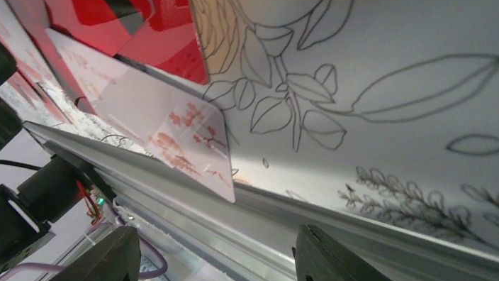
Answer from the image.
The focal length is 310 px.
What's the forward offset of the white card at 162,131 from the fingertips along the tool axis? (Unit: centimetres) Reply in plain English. Around 3.5 cm to go.
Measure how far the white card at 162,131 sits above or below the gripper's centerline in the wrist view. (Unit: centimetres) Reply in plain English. It's 2.2 cm up.
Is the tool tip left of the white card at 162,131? No
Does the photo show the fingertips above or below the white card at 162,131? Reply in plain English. The fingertips appear below the white card at 162,131 in the photo.
